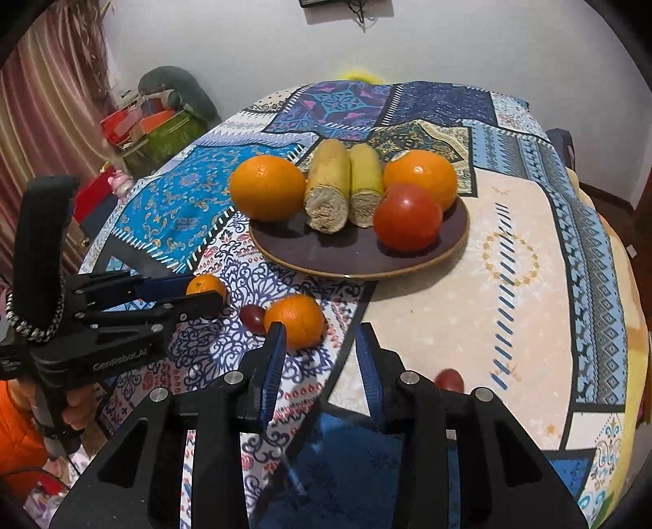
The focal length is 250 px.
Distance of point (372, 446) from the lens (centimeters)? Just the number. 10.8
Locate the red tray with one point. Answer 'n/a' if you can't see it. n/a
Compare the depth of point (333, 469) and point (233, 161); which is closer to the camera? point (333, 469)
